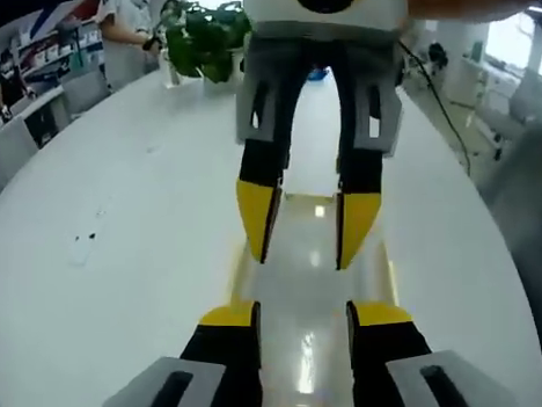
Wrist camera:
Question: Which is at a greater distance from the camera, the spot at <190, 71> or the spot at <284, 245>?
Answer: The spot at <190, 71>.

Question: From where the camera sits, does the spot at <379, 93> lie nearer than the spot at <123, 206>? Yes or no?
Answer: Yes.

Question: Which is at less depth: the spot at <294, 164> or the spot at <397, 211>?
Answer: The spot at <397, 211>.

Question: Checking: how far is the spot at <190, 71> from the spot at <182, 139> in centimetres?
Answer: Roughly 29.8cm.

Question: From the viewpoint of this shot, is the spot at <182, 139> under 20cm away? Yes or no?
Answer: No.

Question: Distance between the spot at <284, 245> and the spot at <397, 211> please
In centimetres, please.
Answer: Roughly 15.8cm.

